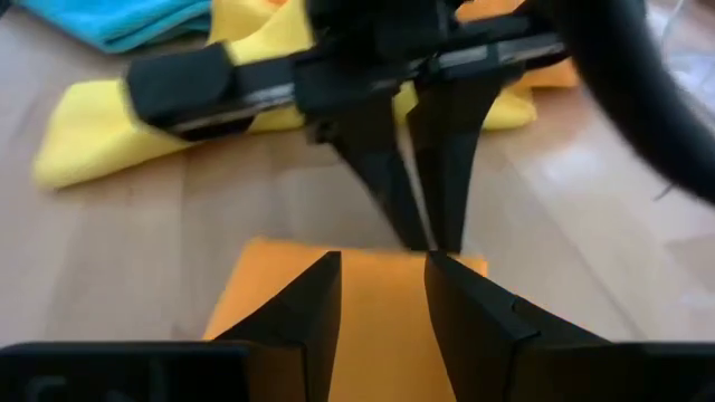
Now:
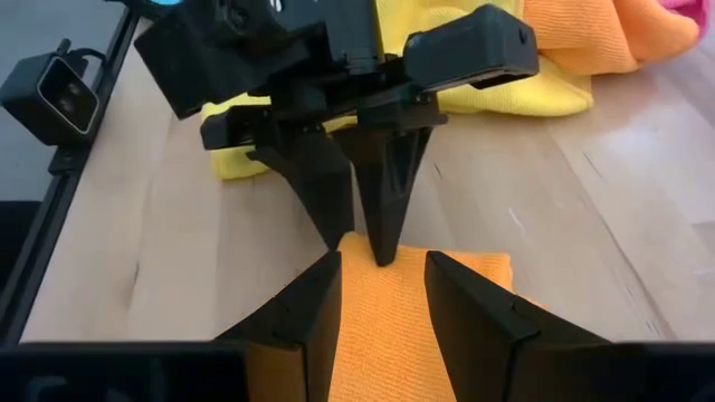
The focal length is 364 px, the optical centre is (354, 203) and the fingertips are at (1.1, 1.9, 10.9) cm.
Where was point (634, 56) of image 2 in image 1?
[573, 69]
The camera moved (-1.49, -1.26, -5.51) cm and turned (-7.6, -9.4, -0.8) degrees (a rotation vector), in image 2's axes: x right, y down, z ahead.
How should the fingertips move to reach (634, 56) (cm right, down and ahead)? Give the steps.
Same point in image 1: (573, 69)
Lens distortion: small
Without the rotation = (573, 69) rotated by (7.6, 9.4, 0.8) degrees = (686, -7)
Shift in y = -7 - 56 = -63 px
Pixels from centre = -7 - 203 = -210 px
Depth = (focal length * move down - pixels from centre * move ahead) / shift = (364 * (-1.26) - (-210) * (-5.51)) / (-63) = (-458.64 - 1157.1) / (-63) = -1615.74 / (-63) = 25.6 cm
Right of the camera: about 19.9 cm
Down from the camera: about -10.5 cm
Offset = (right, down, depth) - fingertips = (19.9, -10.5, 25.6) - (1.1, 1.9, 10.9) = (18.8, -12.4, 14.7) cm
Would the fingertips close on that exact spot? no
